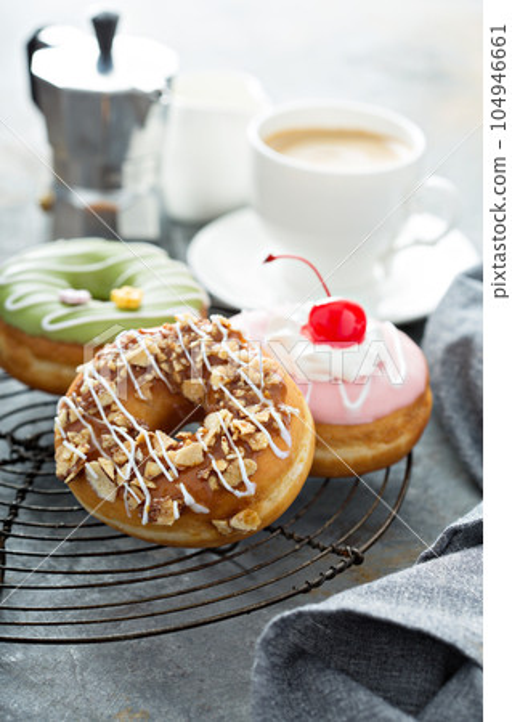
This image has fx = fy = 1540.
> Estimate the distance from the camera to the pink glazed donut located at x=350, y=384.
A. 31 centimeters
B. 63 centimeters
B.
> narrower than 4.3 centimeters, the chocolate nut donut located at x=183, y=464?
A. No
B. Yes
A.
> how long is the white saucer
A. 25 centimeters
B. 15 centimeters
B.
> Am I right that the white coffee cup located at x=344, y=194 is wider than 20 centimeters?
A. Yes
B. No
B.
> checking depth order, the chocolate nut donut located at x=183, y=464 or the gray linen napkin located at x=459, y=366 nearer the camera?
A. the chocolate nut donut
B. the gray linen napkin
A.
